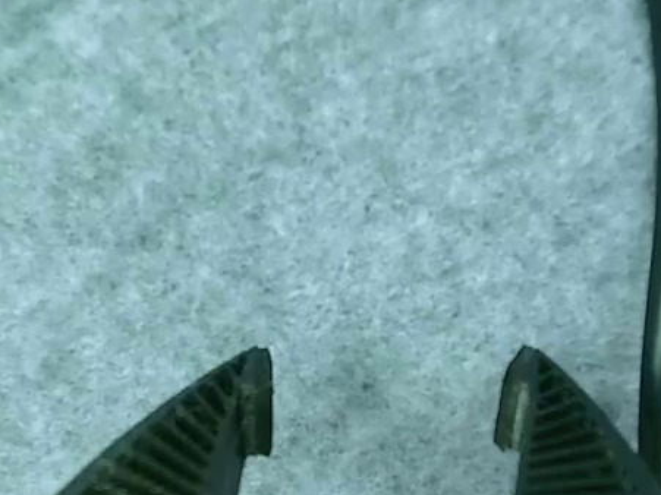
What's the spatial distance between point <93, 95> and point <582, 431> (m)? Leave out the unit.
0.101
What's the spatial distance between point <46, 443> and point <651, 363> (m)? Leave out the unit.
0.129
What's the spatial distance between point <173, 12> and point <28, 466> (m)? Leave out the unit.
0.105
Of point <46, 443> and point <462, 114>, which has the smaller depth?
point <462, 114>
Estimate the distance from the camera to point <582, 431>. (Unit: m) Leave out the unit.
0.100
In this image, which is closer: point <28, 466> or point <93, 95>?
point <93, 95>
Is point <651, 363> more distant from the camera than 0.2 metres? Yes or no?
No
